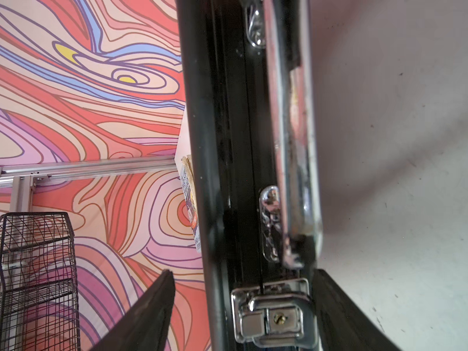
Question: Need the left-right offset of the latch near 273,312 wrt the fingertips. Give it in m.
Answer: right 0.015 meters

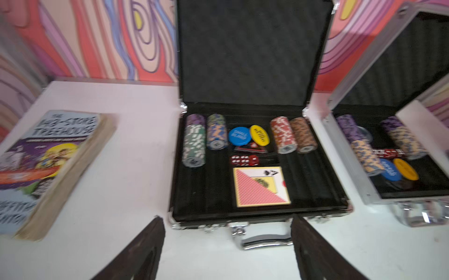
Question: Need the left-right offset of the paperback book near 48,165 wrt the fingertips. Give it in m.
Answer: left 0.278 meters

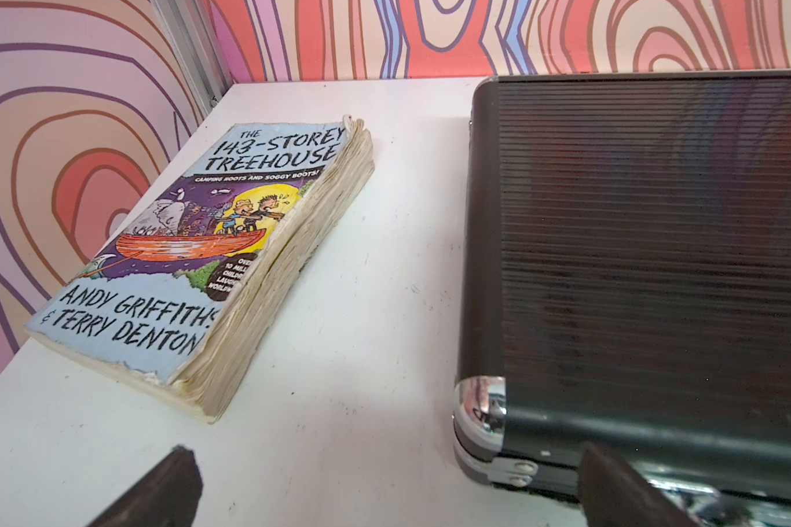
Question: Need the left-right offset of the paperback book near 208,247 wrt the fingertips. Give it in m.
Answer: left 0.100 meters

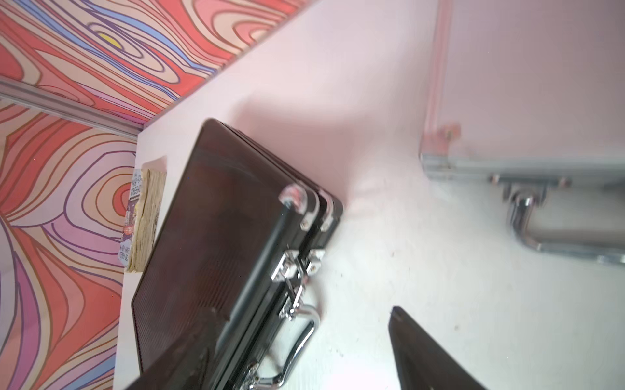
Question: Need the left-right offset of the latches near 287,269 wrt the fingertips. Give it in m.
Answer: left 0.014 meters

